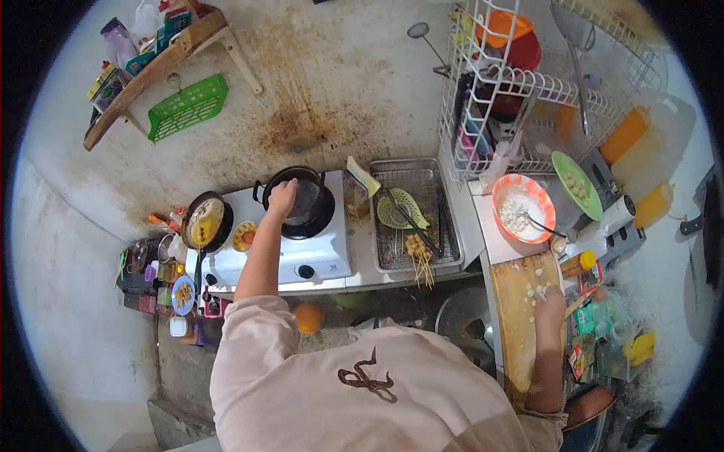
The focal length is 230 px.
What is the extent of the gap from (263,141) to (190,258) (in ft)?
1.833

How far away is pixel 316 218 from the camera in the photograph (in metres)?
0.749

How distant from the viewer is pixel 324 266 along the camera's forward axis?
28.57 inches

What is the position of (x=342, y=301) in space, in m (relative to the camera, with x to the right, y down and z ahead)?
(-0.138, 0.396, 1.270)

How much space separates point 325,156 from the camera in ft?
2.672

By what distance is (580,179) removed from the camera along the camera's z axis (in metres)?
0.392

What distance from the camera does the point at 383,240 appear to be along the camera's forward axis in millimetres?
775

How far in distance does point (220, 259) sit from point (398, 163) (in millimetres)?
793

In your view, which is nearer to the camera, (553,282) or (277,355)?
(277,355)

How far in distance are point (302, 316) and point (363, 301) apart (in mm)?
378

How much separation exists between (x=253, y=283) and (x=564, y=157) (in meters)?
0.732

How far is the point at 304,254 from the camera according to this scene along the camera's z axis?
719 millimetres

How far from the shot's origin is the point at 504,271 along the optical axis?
0.455 metres

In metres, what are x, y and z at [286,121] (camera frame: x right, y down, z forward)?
(-0.255, -0.350, 0.638)

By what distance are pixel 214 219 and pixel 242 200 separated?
0.155 meters

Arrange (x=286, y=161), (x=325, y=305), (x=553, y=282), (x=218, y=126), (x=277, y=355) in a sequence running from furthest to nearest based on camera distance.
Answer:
(x=325, y=305) > (x=286, y=161) > (x=218, y=126) > (x=553, y=282) > (x=277, y=355)

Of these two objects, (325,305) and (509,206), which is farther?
(325,305)

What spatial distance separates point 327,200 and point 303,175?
13.9 cm

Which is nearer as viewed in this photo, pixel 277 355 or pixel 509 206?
pixel 277 355

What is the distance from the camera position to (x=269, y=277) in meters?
0.382

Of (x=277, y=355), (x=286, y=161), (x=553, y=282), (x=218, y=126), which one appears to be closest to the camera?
(x=277, y=355)

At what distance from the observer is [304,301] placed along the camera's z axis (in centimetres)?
126.4

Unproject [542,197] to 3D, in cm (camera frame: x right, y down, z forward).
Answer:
(44.6, -8.7, 46.4)
